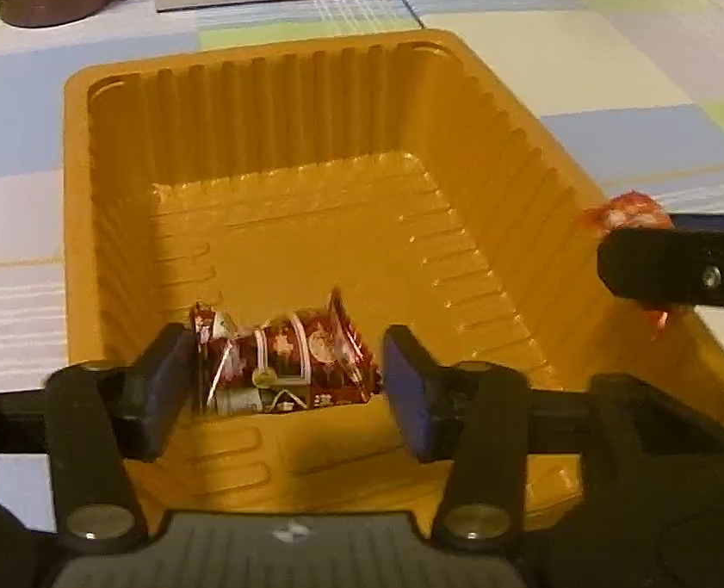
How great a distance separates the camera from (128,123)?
292 millimetres

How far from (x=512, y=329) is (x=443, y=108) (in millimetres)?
126

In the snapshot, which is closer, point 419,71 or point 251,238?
point 251,238

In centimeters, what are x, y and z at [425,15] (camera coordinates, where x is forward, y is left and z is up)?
(47.4, -5.4, 21.8)

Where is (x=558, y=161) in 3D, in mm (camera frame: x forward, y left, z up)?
(269, -87, 55)

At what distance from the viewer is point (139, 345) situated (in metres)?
0.224

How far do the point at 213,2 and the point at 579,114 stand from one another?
28.9 centimetres

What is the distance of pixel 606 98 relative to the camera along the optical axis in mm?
415

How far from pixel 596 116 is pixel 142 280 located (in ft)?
1.007

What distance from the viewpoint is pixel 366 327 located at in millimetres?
283

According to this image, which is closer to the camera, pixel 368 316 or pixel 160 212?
pixel 368 316

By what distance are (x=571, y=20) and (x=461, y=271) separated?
0.308m

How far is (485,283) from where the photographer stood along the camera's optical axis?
0.304 m

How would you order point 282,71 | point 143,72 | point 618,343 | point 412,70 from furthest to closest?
point 412,70 > point 282,71 > point 143,72 > point 618,343

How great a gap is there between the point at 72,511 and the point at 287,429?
0.614 ft

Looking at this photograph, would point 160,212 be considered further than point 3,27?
No

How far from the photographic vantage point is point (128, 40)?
0.422 meters

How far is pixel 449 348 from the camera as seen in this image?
0.280 meters

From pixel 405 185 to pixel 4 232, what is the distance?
0.216 meters

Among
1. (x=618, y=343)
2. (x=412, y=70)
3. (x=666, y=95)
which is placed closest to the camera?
(x=618, y=343)

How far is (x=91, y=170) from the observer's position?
0.239m

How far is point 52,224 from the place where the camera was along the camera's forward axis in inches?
11.94

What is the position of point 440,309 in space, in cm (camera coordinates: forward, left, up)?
(29.3, -3.6, -0.7)
